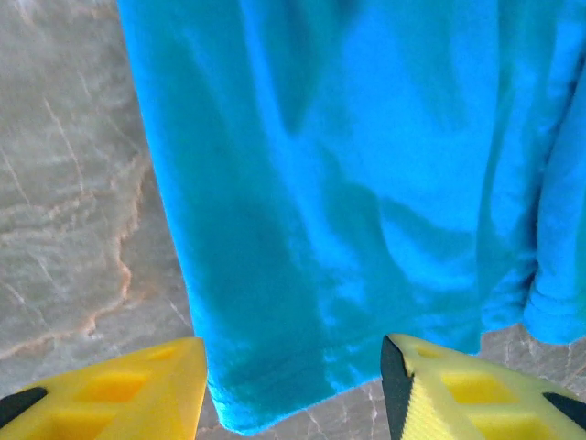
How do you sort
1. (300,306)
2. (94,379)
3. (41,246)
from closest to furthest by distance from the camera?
(94,379), (41,246), (300,306)

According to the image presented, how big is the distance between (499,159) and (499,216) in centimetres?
2.3

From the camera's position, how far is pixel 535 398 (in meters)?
0.061

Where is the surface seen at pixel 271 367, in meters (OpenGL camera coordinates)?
(-0.006, -0.050, -0.122)

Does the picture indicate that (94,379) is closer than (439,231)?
Yes

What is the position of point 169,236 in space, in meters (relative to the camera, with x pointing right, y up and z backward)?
(-0.035, -0.005, -0.106)

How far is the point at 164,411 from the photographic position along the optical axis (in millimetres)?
70

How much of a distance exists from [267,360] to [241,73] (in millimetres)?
89

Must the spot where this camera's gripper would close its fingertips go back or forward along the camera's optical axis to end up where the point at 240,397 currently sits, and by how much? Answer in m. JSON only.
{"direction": "forward", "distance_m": 0.026}

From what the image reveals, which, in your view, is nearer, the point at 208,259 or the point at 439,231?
the point at 208,259

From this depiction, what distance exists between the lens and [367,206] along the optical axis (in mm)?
117

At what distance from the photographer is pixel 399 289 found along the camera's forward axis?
0.428 ft

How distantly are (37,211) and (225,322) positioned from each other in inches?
2.36

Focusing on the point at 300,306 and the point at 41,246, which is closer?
the point at 41,246

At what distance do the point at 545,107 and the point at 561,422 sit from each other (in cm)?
10.8

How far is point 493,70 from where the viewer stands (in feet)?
0.355

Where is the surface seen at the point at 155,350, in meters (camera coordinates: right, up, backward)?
(-0.031, -0.030, -0.083)

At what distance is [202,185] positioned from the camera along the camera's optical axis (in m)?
0.096

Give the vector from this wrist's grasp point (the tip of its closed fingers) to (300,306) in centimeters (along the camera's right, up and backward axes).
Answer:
(0.3, 0.6, -2.7)

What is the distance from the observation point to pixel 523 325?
0.167 metres

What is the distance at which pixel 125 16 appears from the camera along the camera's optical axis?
0.256ft

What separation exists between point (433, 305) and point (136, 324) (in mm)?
106

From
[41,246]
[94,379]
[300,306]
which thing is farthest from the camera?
[300,306]

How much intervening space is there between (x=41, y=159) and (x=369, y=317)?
0.112 meters

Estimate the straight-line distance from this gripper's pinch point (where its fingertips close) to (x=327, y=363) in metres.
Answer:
0.043

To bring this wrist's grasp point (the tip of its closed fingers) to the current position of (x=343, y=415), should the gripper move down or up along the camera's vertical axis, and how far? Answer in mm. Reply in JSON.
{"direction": "down", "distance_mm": 50}

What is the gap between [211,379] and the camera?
115 mm
